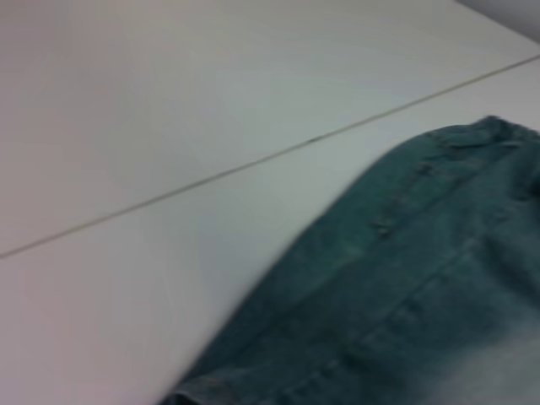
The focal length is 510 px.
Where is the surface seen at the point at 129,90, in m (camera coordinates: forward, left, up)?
(0.494, 0.130, 0.110)

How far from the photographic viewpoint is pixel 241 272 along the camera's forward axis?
35.2 cm

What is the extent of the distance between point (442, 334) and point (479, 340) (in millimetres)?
24

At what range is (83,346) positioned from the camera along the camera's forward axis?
0.974 feet

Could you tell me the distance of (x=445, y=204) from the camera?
41.8 centimetres

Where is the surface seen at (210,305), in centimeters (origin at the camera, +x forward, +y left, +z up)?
(32.9, 3.5, -6.4)

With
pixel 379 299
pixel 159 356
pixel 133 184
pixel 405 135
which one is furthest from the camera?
pixel 405 135

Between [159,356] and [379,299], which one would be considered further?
[379,299]

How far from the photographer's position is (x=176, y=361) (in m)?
0.297

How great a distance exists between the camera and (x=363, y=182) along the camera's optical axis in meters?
0.435

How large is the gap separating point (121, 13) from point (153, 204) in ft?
1.061

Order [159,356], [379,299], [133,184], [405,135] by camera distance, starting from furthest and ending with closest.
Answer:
[405,135], [133,184], [379,299], [159,356]

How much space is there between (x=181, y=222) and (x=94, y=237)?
0.062m

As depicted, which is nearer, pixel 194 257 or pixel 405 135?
pixel 194 257

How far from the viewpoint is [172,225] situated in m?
0.375

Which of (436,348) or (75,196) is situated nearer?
(436,348)

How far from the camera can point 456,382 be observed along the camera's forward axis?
30.7 cm

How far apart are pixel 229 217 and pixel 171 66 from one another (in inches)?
8.87

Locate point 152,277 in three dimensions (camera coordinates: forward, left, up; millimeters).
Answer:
(339, 74, -47)

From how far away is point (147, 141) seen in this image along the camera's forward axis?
442mm

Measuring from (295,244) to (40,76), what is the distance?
0.981 ft

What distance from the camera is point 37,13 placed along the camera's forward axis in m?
0.572

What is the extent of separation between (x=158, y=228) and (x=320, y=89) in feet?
0.863
